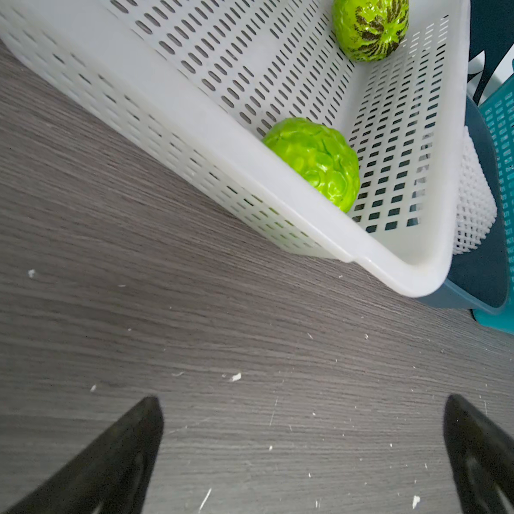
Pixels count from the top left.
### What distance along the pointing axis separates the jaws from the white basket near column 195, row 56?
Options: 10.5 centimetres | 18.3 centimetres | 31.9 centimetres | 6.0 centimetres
18.3 centimetres

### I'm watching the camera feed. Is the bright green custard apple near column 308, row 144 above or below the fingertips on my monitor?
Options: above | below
above

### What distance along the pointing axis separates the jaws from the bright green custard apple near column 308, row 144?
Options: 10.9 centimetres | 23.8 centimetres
10.9 centimetres

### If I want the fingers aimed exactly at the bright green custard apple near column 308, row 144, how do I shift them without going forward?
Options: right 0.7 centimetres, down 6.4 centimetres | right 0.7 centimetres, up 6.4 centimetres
right 0.7 centimetres, up 6.4 centimetres

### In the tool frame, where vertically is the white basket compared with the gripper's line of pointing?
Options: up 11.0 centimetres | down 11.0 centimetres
up 11.0 centimetres

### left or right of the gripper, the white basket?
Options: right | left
left

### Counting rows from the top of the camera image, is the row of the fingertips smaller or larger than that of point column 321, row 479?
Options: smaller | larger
smaller

